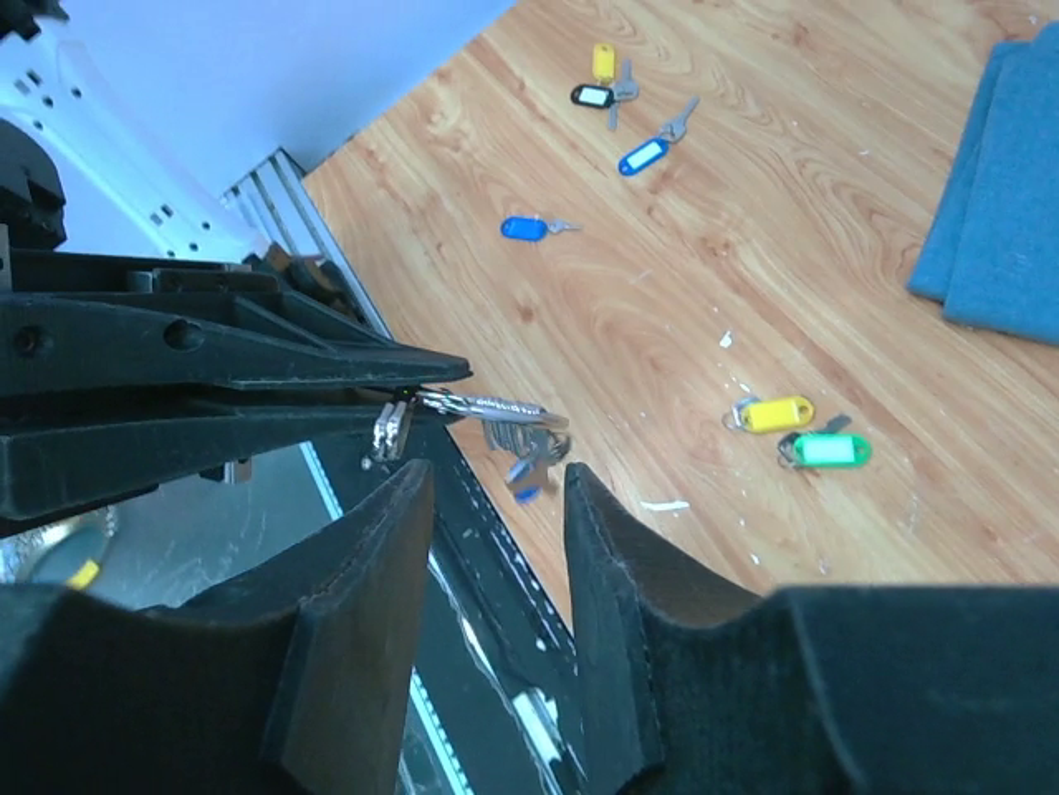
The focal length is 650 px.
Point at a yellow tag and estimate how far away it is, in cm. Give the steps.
Pixel: (776, 413)
Edge pixels: (740, 420), (814, 409)
Size in the image = sqrt((814 - 740)^2 + (420 - 409)^2) = 75 px
True size: about 5.1 cm
Distance from the camera = focal length * true size / size in the image = 650 * 5.1 / 75 = 44.2 cm
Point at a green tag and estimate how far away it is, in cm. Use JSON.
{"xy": [826, 449], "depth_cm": 44.1}
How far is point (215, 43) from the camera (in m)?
0.66
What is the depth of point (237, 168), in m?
0.78
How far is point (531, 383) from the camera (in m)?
0.55
